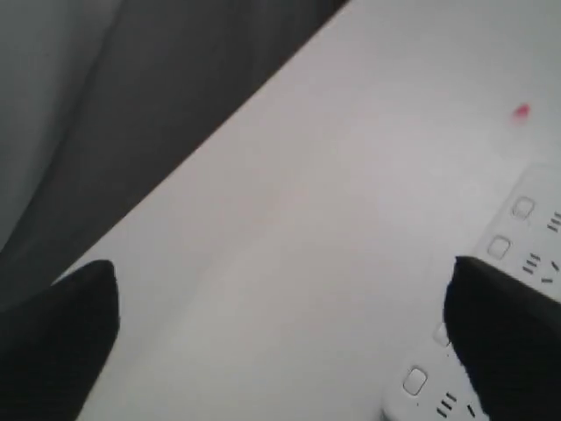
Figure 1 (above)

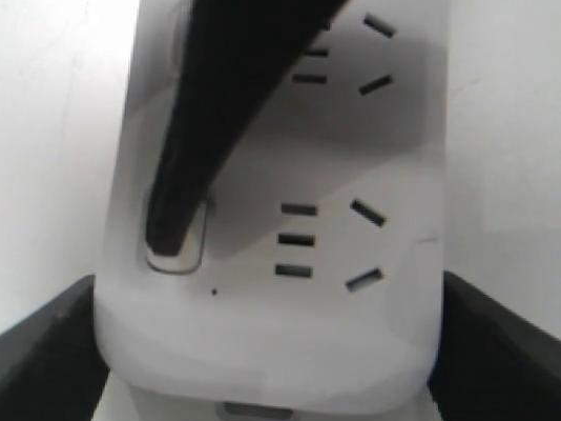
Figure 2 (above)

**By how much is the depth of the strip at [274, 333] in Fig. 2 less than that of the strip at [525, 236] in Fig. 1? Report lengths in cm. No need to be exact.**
25 cm

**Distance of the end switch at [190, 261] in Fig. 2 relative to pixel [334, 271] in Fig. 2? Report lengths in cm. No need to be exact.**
3 cm

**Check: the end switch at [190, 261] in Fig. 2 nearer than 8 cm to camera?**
no

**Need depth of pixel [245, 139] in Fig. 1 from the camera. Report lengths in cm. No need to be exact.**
54 cm

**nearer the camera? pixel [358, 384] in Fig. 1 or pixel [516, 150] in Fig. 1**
pixel [358, 384] in Fig. 1

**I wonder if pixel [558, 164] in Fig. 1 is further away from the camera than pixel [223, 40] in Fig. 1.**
no

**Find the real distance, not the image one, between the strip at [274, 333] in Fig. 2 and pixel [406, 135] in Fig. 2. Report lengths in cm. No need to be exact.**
5 cm

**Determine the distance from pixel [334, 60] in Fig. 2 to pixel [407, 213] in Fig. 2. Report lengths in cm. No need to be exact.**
4 cm

